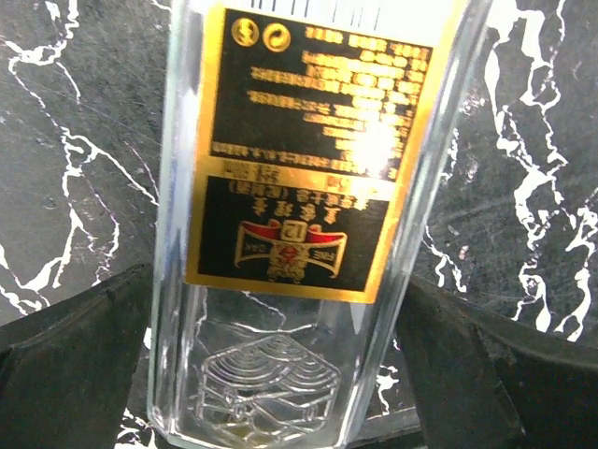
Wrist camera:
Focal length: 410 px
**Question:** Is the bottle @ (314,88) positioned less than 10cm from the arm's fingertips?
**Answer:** Yes.

